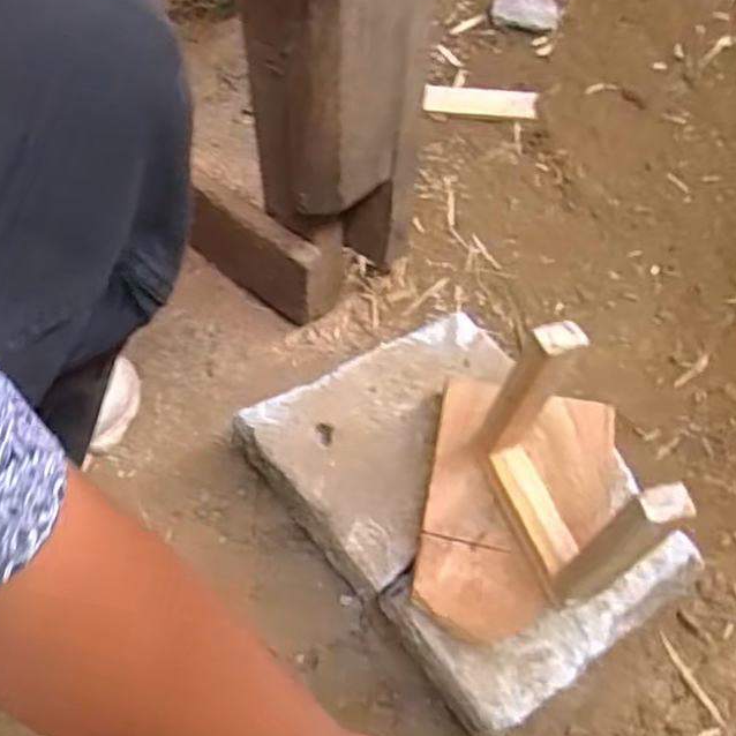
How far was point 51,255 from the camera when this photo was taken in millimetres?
325

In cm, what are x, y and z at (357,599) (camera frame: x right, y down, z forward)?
(-1.1, 17.7, 63.4)

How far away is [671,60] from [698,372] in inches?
16.84

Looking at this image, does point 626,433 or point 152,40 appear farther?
point 626,433

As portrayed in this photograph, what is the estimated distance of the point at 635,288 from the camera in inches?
32.58

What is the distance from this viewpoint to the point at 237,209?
67.0 cm

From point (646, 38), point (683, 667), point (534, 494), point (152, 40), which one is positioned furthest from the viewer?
point (646, 38)

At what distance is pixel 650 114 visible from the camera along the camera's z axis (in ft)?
3.115

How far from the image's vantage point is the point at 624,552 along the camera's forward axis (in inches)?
18.57

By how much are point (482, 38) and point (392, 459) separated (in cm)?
63.3

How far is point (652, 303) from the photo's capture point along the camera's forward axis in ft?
2.689

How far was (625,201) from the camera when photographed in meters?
0.884

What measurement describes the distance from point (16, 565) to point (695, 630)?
57.6 cm

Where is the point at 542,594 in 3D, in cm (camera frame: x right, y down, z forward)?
(11.1, 14.6, 55.3)

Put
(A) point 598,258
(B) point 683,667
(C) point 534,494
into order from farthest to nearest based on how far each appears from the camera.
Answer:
(A) point 598,258 > (B) point 683,667 > (C) point 534,494

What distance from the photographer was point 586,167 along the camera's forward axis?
902 millimetres

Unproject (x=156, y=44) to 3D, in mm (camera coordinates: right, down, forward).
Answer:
(-90, -138, 328)

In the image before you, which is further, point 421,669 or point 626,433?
point 626,433

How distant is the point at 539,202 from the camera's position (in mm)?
877

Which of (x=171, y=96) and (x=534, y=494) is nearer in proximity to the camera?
(x=171, y=96)

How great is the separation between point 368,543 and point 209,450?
179mm

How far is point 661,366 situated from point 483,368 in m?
0.209

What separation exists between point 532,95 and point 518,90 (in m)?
0.017
